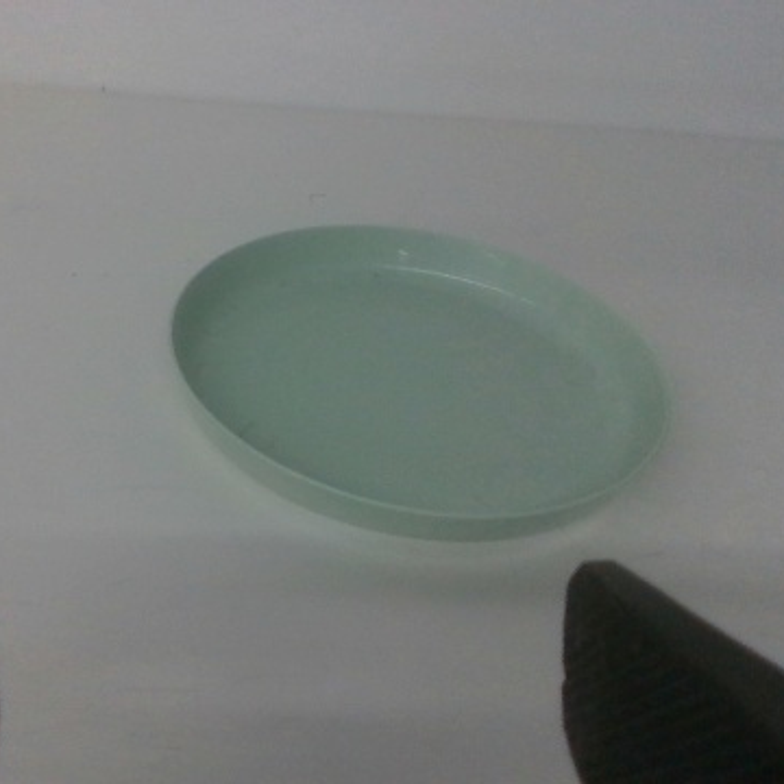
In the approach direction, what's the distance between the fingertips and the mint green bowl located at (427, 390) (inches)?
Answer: Approximately 9.8 inches
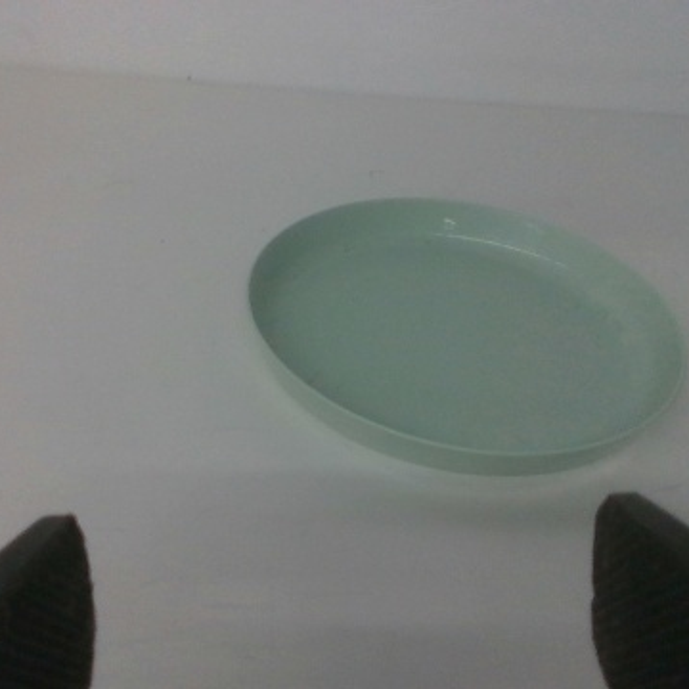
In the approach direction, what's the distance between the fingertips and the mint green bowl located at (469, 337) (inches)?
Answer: Approximately 9.9 inches
